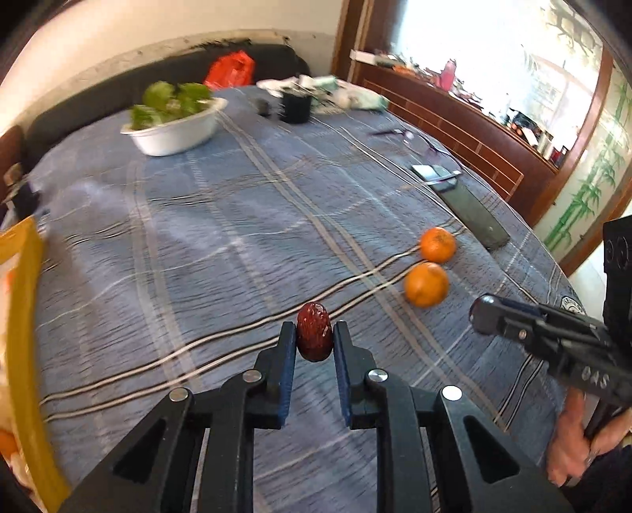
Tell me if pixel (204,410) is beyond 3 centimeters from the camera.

yep

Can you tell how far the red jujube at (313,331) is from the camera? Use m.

Looks like 0.114 meters.

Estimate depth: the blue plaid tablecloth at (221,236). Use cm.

It's roughly 18.9 centimeters from the lens.

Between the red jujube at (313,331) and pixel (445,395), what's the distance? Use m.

About 0.068 meters apart.

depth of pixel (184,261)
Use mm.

It's 171 millimeters away.

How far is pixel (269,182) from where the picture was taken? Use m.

0.243 meters from the camera.

